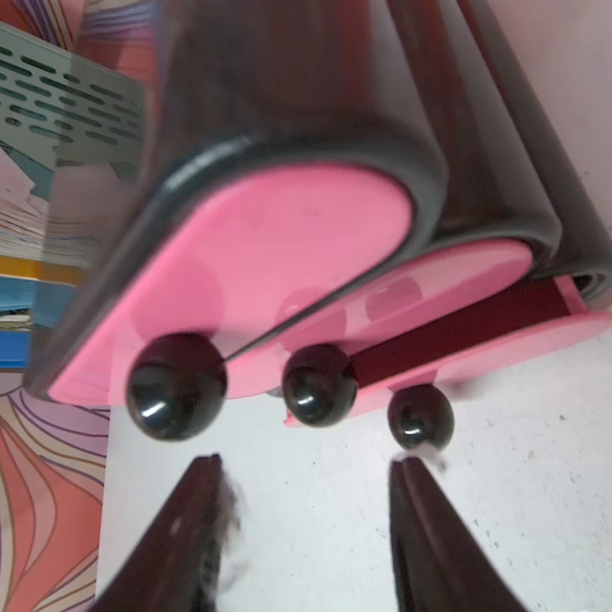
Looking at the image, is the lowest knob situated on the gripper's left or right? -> Right.
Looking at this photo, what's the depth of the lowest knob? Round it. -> 0.18 metres.
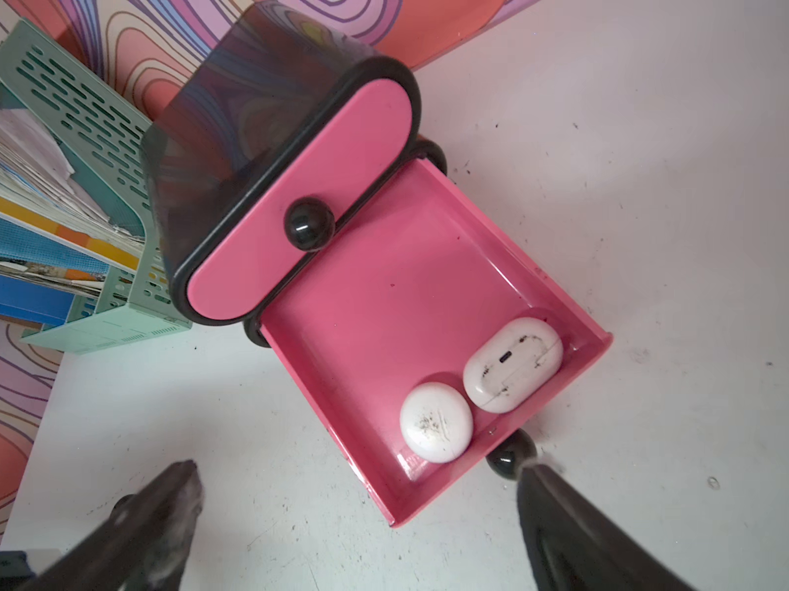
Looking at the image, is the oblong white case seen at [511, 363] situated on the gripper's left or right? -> Right.
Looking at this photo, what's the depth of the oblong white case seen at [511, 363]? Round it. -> 0.21 metres.
